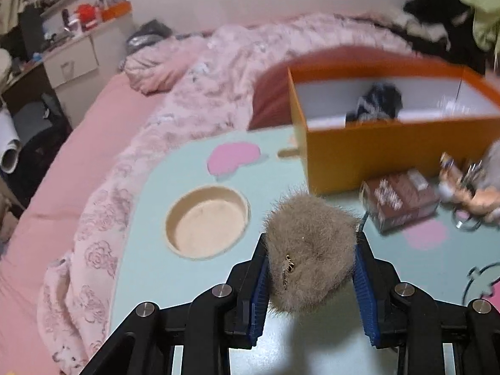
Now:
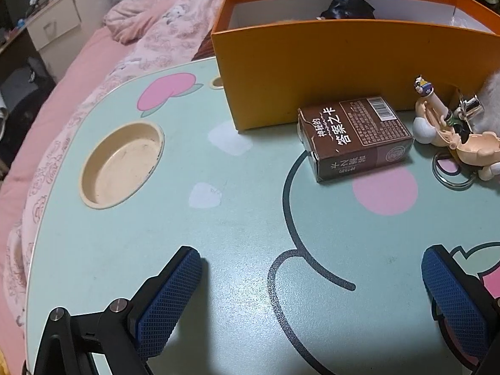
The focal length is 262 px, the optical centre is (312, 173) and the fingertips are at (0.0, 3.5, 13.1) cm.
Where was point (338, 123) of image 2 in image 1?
[392, 193]
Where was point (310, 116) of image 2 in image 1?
[373, 189]
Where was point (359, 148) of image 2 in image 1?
[407, 209]
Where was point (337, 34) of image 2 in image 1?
[389, 131]
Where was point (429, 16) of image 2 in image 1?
[441, 92]
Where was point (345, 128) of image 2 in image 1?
[397, 196]
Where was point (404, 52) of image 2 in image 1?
[432, 141]
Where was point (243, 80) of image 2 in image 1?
[325, 166]
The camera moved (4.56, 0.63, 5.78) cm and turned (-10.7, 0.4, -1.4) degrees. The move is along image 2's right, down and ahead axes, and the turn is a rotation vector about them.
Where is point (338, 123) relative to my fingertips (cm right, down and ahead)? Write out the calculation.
In image 1: (392, 193)
Lens distortion: too large to triangulate
Depth ~ 13.5 cm
Right of the camera = (x - centre x) * depth / focal length = (338 - 312) * 13.5 / 262 = 1.3 cm
Down from the camera = (y - centre y) * depth / focal length = (123 - 173) * 13.5 / 262 = -2.6 cm
From the fingertips = (right, down, depth) - fingertips = (1.3, -2.6, 13.5) - (0.0, 3.5, 13.1) = (1.3, -6.1, 0.4) cm
Is that point where the fingertips would close? no
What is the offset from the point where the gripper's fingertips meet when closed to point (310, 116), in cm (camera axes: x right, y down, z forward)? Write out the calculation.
In image 1: (373, 189)
Lens distortion: small
Without the rotation = (373, 189) rotated by (10.7, -0.4, 1.4) degrees = (372, 141)
Shift in x = 372 - 310 = 62 px
Pixels from centre = 372 - 312 = 60 px
Depth = (focal length * move right - pixels from centre * move ahead) / shift = (262 * 4.56 - 60 * 5.78) / 62 = (1194.72 - 346.8) / 62 = 847.92 / 62 = 13.7 cm
Right of the camera = (x - centre x) * depth / focal length = (310 - 312) * 13.7 / 262 = -0.1 cm
Down from the camera = (y - centre y) * depth / focal length = (116 - 173) * 13.7 / 262 = -3.0 cm
From the fingertips = (right, down, depth) - fingertips = (-0.1, -3.0, 13.7) - (0.0, 3.5, 13.1) = (-0.1, -6.5, 0.6) cm
Is that point where the fingertips would close? no
